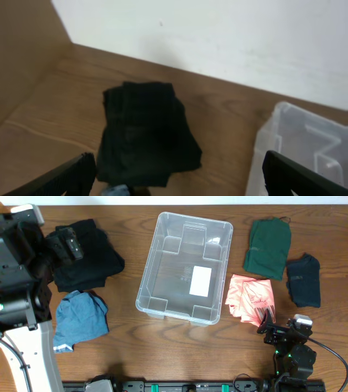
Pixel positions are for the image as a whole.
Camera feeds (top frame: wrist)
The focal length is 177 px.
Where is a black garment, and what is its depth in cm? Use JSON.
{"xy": [144, 131], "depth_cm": 44.9}
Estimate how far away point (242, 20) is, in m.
0.449
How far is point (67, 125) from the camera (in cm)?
49.7
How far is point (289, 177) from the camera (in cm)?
7.0
